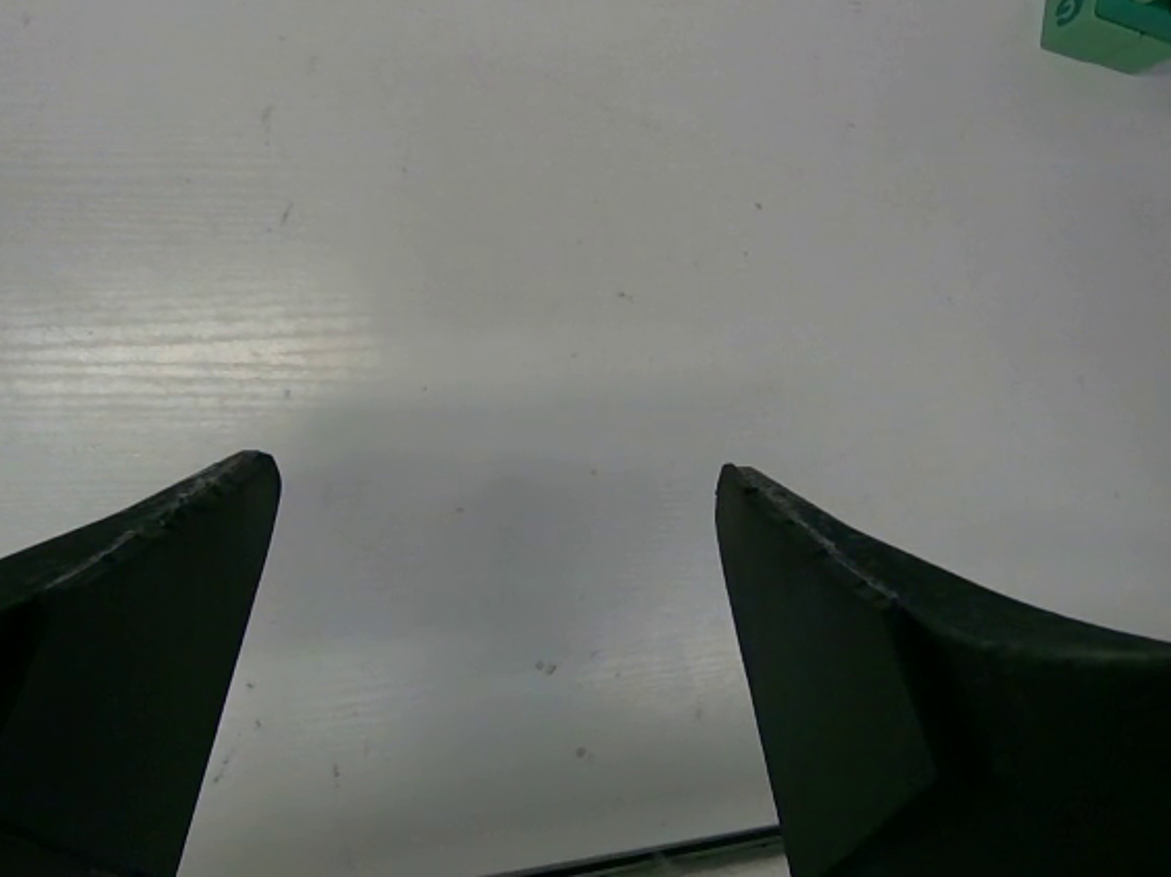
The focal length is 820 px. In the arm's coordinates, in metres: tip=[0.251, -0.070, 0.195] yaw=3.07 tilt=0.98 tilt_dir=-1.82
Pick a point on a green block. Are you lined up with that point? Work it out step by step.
Green block: pixel (1074, 32)
Spot straight below the gripper: (393, 459)
Gap right in the picture: about 0.321 m
Gap up in the picture: about 0.208 m
Picture right, in the arm's axes = (cos(yaw), sin(yaw)) = (cos(3.07), sin(3.07)) = (-0.997, 0.072)
Picture up, in the arm's axes = (-sin(yaw), cos(yaw)) = (-0.072, -0.997)
Move = gap right * picture right + gap up * picture up = 0.321 * (-0.997, 0.072) + 0.208 * (-0.072, -0.997) = (-0.335, -0.184) m
Goal = tip + move = (0.251, -0.070) + (-0.335, -0.184) = (-0.084, -0.254) m
Length of the move = sqrt((-0.335)^2 + (-0.184)^2) = 0.382 m
Lined up (within 0.02 m)? 0.382 >= 0.02, so no
